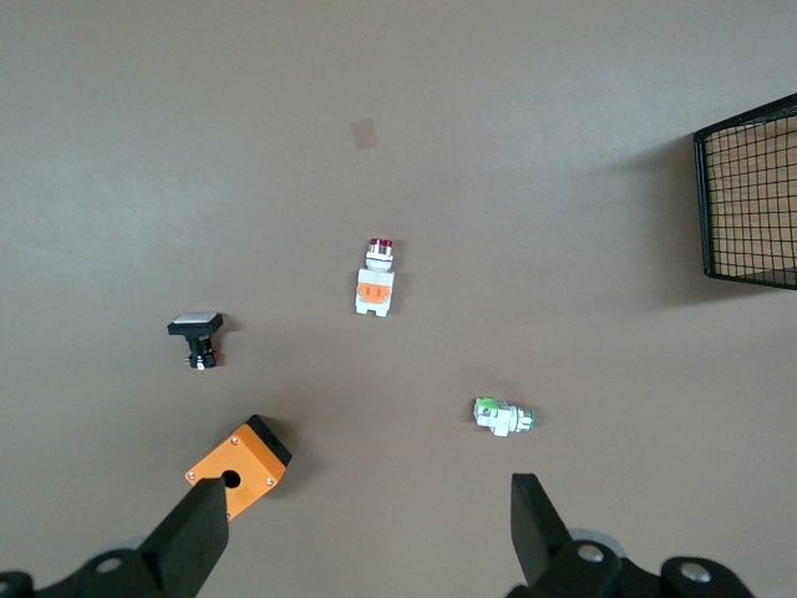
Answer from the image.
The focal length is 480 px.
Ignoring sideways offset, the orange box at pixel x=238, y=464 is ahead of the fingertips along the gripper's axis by 33.8 cm.
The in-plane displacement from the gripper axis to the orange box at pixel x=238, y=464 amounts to 16.5 cm to the left and 13.8 cm down.
